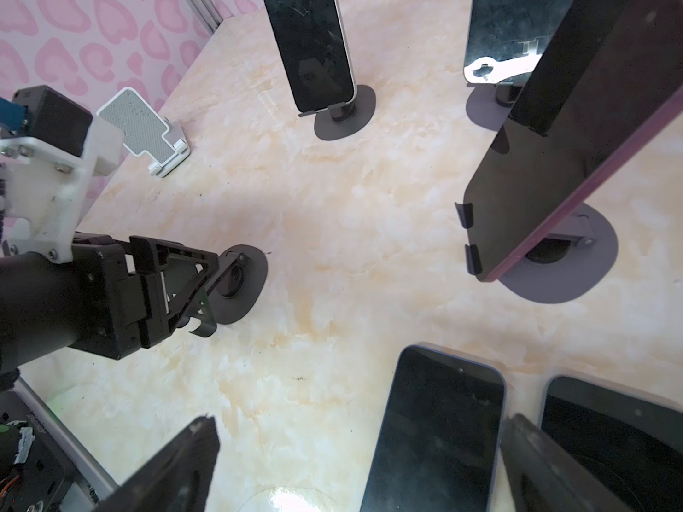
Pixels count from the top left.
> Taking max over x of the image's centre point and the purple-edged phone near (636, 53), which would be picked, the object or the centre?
the object
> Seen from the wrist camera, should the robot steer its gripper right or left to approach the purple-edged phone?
right
